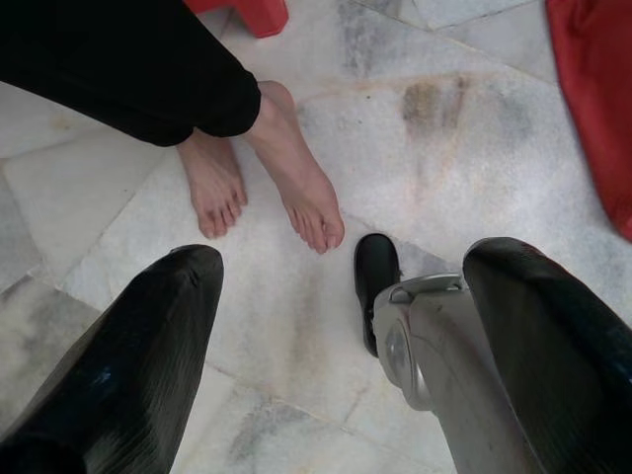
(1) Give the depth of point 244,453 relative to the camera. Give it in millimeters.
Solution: Approximately 652 millimeters
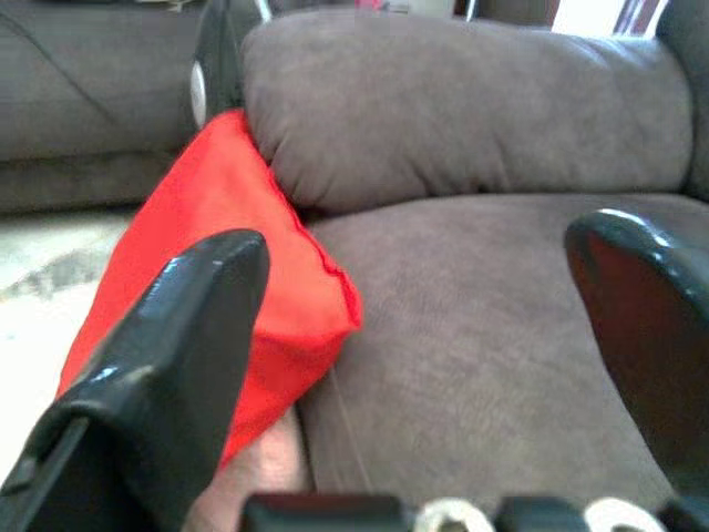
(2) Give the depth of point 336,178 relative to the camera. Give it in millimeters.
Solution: Approximately 441 millimeters
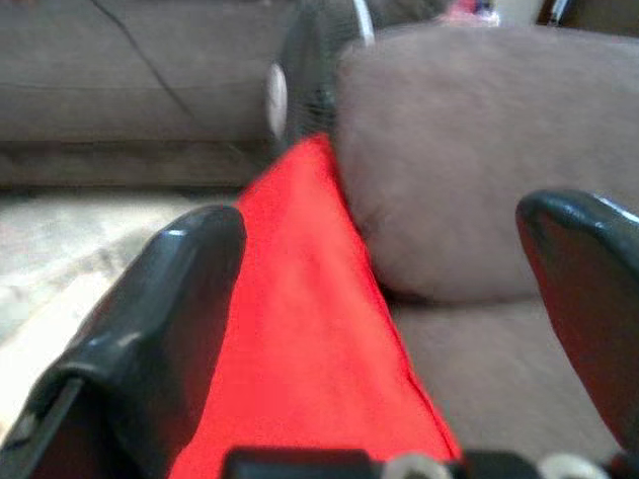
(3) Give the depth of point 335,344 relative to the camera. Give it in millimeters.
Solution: Approximately 243 millimeters
